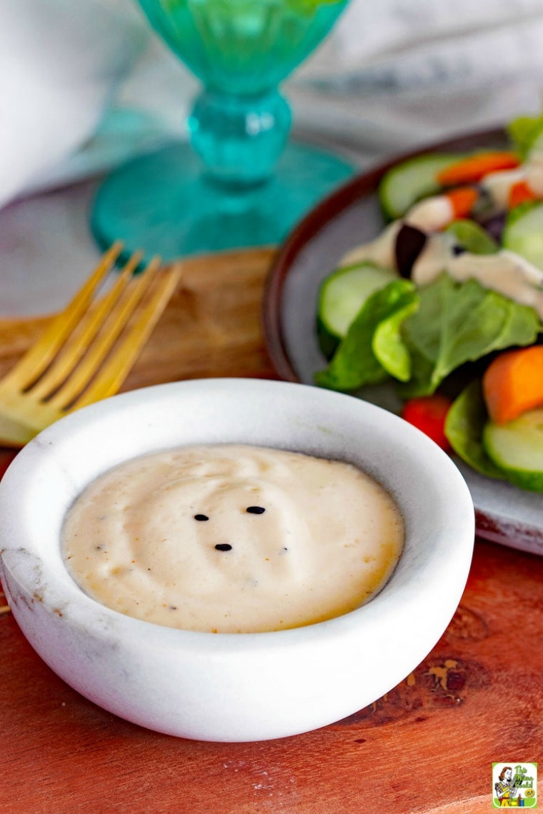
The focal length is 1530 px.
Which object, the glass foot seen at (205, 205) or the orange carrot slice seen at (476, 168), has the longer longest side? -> The glass foot
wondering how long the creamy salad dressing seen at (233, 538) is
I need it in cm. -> ~6.5 centimeters
